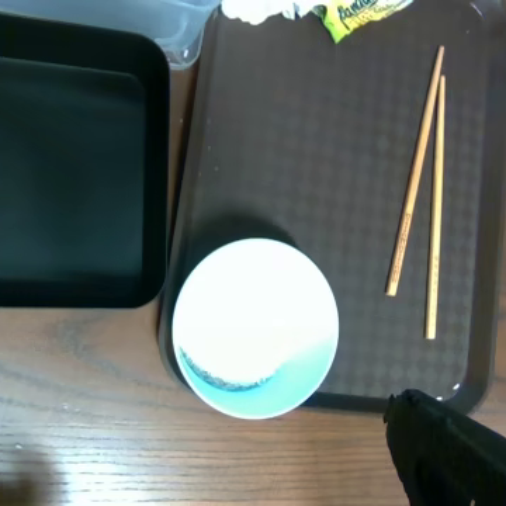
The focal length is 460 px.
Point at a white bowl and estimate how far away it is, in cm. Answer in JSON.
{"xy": [256, 314], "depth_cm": 34.3}
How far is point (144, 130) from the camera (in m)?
0.342
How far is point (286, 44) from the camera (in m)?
0.379
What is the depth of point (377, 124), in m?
0.398
